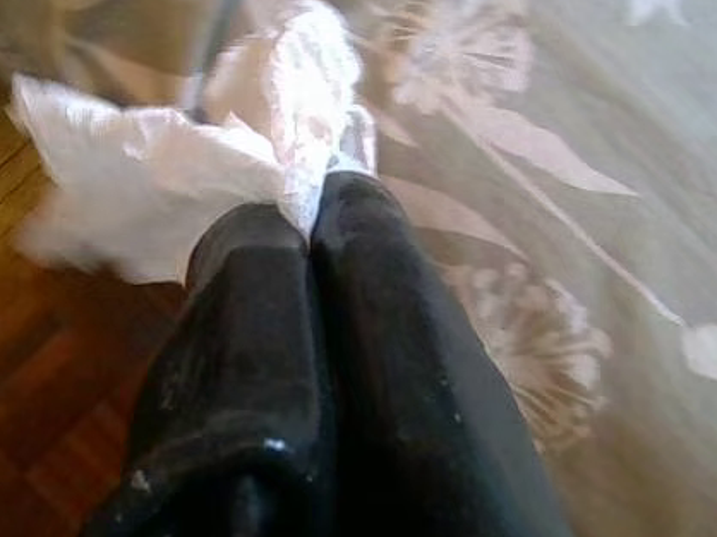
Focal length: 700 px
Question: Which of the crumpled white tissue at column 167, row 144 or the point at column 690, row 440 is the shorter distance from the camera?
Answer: That's the crumpled white tissue at column 167, row 144.

